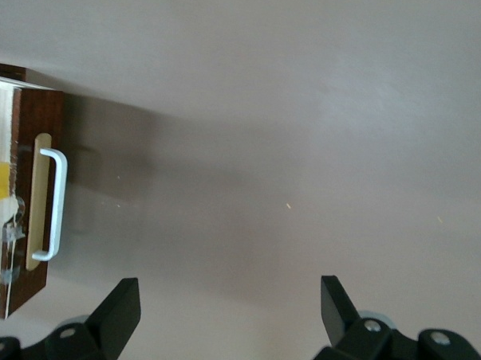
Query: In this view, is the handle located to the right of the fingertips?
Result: no
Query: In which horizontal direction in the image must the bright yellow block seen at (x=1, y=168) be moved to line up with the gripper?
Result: right
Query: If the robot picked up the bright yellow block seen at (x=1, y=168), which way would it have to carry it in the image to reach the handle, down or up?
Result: down
